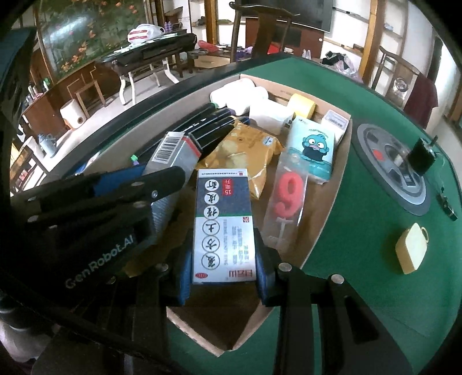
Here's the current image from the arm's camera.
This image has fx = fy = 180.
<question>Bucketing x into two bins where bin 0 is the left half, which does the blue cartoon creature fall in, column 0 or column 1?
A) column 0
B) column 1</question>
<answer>B) column 1</answer>
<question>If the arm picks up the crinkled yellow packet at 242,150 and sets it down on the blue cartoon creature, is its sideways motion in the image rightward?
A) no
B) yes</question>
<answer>B) yes</answer>
